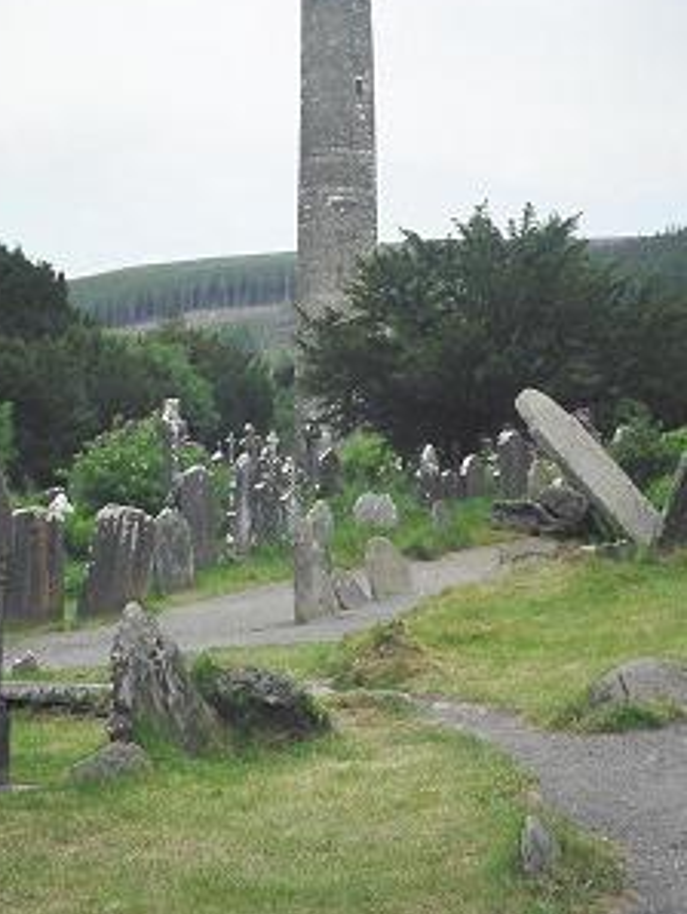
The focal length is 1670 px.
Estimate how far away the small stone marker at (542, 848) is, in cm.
667.8
